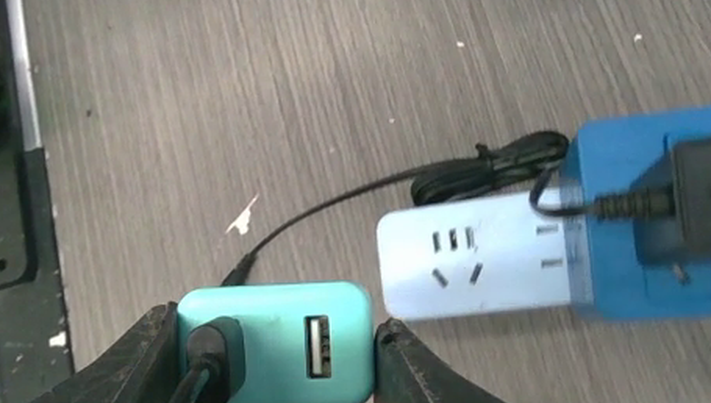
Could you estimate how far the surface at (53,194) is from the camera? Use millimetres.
339 millimetres, roughly.
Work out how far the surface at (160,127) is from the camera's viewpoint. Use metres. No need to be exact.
Approximately 0.34 metres.
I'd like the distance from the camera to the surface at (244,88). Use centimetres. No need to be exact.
It's about 33 centimetres away.
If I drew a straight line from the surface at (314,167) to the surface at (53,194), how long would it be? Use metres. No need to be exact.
~0.14 metres
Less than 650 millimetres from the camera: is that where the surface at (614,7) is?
yep
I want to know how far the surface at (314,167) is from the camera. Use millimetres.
314 millimetres, roughly.
